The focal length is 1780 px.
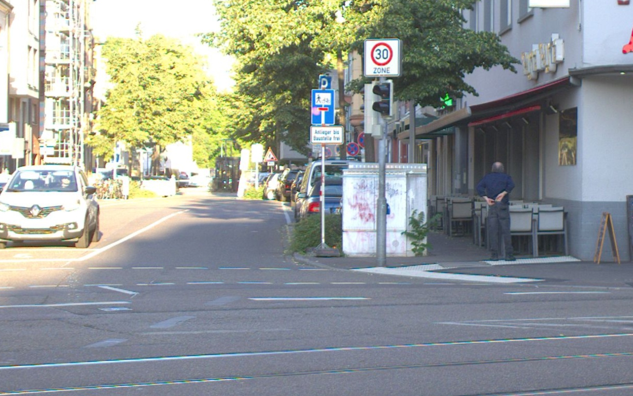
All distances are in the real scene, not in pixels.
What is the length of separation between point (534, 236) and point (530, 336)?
15163mm

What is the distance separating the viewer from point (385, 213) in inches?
1237

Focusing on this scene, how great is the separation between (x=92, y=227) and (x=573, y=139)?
908 cm

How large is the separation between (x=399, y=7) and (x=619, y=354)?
18.9 m

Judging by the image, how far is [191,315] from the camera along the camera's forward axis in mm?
18437

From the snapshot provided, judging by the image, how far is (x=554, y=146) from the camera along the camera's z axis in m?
36.0

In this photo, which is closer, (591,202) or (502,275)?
(502,275)

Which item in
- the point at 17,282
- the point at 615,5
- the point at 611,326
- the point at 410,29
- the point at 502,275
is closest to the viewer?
the point at 611,326

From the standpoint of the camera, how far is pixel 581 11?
99.0ft

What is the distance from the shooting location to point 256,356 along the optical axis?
46.6 ft

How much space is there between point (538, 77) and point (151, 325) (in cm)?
2206

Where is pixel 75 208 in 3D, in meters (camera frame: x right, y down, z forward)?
(-4.48, 0.20, 33.22)

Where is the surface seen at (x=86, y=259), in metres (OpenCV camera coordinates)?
(-3.78, 1.00, 29.29)

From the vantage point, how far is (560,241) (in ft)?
113

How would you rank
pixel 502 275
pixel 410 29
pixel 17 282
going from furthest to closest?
pixel 410 29
pixel 502 275
pixel 17 282

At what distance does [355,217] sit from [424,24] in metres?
4.08

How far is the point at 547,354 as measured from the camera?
14473mm

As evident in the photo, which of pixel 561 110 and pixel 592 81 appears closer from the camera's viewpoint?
pixel 592 81

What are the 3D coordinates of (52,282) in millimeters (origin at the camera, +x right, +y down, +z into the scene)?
(-3534, 1115, 23902)

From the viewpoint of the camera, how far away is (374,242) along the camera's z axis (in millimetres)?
31417

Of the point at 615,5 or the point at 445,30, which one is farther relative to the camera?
the point at 445,30

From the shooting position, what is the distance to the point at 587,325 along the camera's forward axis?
17.3 meters

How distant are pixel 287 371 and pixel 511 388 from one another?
73.6 inches
